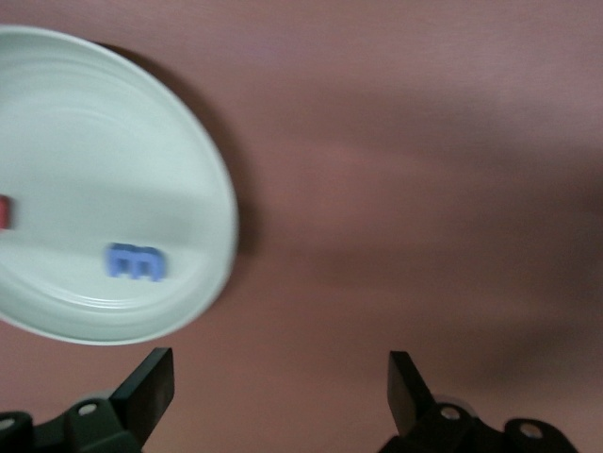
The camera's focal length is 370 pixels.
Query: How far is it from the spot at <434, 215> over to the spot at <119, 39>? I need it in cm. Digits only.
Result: 22.2
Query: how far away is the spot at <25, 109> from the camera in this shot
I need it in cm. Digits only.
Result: 21.2
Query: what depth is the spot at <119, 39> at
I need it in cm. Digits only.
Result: 20.1
